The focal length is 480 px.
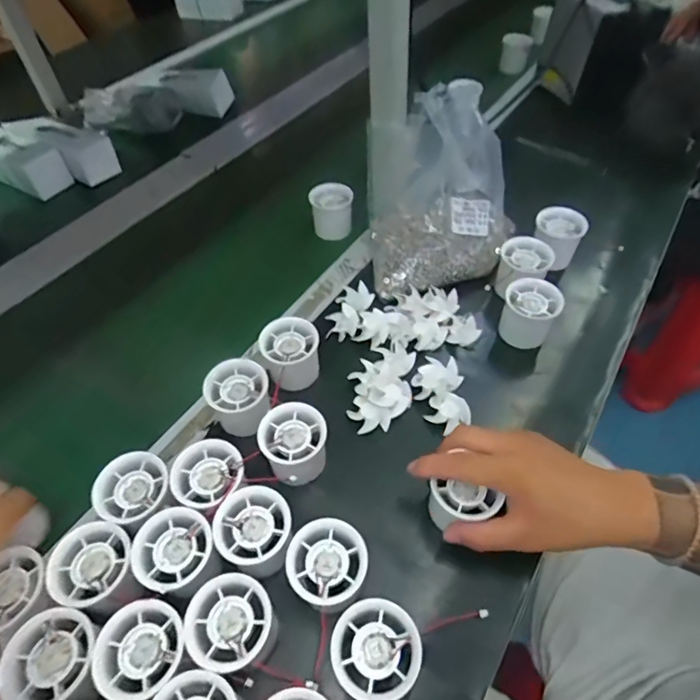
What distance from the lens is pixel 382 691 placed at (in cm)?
29.9

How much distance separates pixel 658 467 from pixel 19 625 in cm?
156.6

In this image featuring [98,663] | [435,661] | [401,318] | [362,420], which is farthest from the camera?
[401,318]

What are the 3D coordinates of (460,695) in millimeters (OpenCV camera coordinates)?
(77, 241, 335)

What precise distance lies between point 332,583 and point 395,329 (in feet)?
0.848

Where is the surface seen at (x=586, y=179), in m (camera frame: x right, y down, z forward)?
(0.392, -0.284, 0.800)

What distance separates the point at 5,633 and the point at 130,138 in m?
0.799

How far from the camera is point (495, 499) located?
0.364 m

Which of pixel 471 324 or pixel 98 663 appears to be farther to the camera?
pixel 471 324

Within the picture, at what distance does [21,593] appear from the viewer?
33.9 cm

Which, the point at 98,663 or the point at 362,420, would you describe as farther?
the point at 362,420

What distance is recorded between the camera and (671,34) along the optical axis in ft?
3.137

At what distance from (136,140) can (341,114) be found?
418 millimetres

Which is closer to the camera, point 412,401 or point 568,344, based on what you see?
point 412,401

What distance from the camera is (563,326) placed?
0.562 m

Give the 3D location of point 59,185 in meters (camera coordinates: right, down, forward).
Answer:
(-0.447, -0.252, 0.740)

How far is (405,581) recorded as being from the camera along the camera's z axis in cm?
37.5

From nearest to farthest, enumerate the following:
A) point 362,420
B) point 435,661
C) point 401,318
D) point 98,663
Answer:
point 98,663 < point 435,661 < point 362,420 < point 401,318

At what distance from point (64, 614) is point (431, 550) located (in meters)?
0.280

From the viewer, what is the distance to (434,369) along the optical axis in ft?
1.569

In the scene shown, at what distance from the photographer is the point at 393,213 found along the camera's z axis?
60.9 centimetres

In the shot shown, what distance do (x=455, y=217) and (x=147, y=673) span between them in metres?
0.504

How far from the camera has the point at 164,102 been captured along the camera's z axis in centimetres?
83.5
